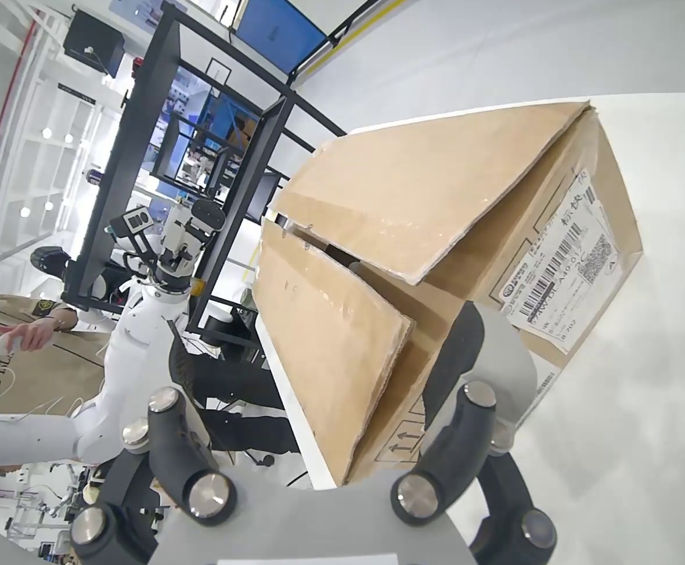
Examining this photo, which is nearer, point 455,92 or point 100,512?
point 100,512

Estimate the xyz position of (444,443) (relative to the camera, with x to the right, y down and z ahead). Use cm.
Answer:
(2.4, 3.8, 6.4)

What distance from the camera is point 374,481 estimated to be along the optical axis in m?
0.059

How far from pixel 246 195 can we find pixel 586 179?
802 millimetres

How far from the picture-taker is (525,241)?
0.151 metres

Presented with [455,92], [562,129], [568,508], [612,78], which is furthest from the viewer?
[455,92]

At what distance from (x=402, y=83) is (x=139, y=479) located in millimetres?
2303

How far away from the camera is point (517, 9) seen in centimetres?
128.1

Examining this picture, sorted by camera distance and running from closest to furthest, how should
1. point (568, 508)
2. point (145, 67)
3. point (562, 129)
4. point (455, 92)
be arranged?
point (562, 129), point (568, 508), point (145, 67), point (455, 92)

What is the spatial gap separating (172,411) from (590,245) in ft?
0.776

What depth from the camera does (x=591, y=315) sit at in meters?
0.214

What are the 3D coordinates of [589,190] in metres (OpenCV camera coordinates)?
(0.140, -0.052, 0.158)

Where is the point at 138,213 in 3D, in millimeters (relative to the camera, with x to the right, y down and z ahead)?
(-345, -113, 454)

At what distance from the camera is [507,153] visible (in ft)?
0.489

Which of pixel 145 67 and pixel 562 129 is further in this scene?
pixel 145 67

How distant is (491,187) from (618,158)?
0.678ft

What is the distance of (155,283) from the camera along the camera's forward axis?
46.8cm

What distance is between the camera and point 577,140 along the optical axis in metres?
0.140

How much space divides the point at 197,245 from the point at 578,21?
159.7cm

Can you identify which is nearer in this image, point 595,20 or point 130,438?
point 130,438

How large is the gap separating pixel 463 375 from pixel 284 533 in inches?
2.25

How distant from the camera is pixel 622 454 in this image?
0.184 metres

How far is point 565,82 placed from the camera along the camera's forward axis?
3.254 ft
